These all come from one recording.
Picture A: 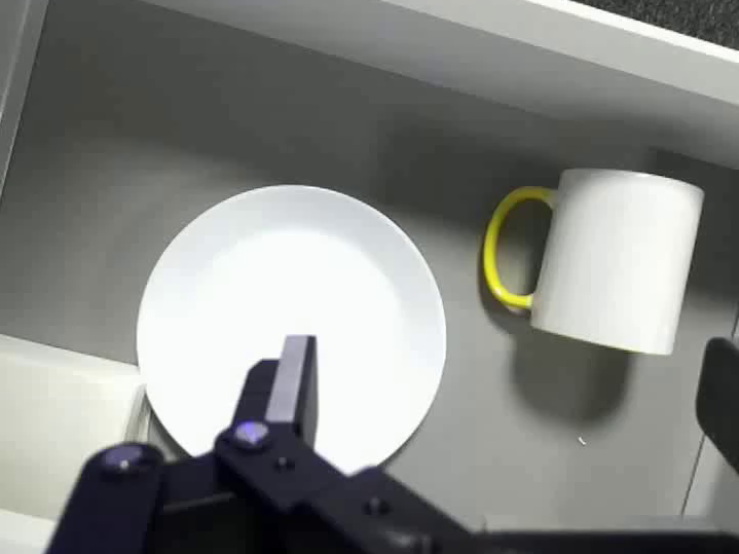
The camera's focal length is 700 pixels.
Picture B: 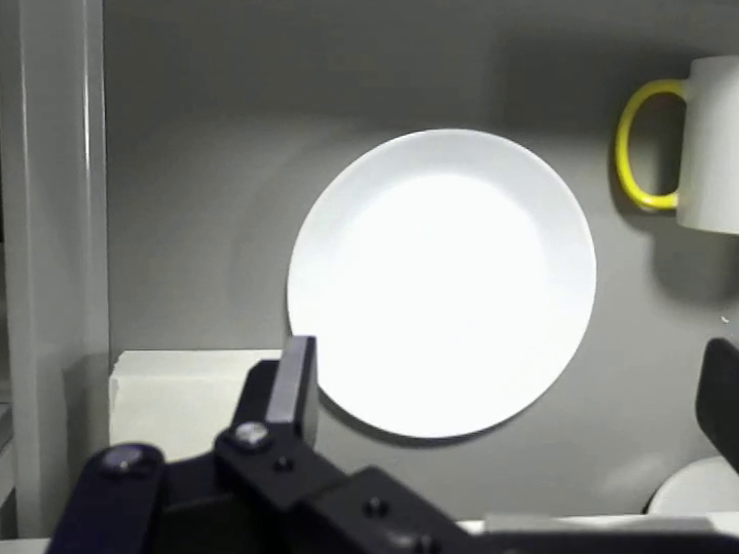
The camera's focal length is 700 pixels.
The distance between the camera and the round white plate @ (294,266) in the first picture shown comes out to 45 cm.
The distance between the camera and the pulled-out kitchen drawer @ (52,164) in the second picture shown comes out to 35 cm.
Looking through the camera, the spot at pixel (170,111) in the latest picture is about 39 cm away.
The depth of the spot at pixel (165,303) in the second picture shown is 41 cm.
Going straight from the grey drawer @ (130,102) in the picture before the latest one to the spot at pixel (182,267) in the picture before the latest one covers 11 cm.
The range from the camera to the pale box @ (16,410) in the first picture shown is 40 cm.
